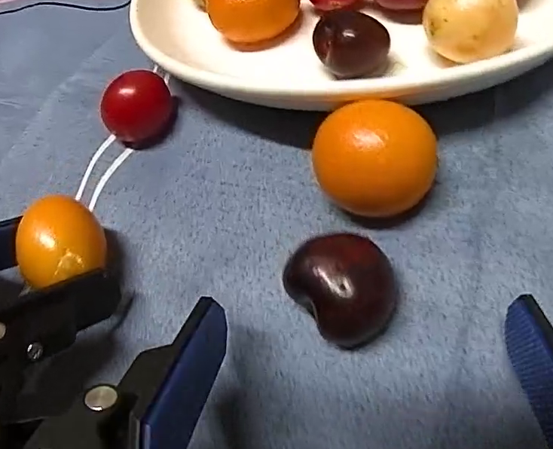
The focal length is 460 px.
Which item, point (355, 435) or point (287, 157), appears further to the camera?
point (287, 157)

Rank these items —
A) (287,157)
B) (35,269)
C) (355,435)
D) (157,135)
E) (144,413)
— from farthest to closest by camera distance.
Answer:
(157,135) → (287,157) → (35,269) → (355,435) → (144,413)

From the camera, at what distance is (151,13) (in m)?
0.217

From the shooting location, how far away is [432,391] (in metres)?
0.115

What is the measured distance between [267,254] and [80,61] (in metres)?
0.192

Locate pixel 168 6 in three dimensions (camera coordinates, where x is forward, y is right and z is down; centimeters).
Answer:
(23.3, -6.5, -11.8)

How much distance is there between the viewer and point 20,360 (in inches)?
4.23

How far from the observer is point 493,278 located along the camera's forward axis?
5.00 inches

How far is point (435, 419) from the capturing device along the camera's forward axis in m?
0.111

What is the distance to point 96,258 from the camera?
0.146 metres

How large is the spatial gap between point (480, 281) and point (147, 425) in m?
0.100

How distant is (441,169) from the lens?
15.3cm

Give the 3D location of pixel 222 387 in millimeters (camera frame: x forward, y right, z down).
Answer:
(132, -17, 48)

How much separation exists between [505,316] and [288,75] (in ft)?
0.432

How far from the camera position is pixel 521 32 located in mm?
173

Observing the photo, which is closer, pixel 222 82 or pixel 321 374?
pixel 321 374

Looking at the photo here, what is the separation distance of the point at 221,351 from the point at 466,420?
0.067 m

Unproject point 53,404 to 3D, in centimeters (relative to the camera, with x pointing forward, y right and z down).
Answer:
(14.2, -8.1, 6.4)

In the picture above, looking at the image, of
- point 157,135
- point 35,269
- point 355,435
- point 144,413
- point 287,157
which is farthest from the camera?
point 157,135

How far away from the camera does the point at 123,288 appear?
0.526 ft

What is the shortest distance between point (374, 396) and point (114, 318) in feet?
0.302

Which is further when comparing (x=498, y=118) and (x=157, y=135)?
(x=157, y=135)

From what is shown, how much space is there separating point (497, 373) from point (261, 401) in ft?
0.218
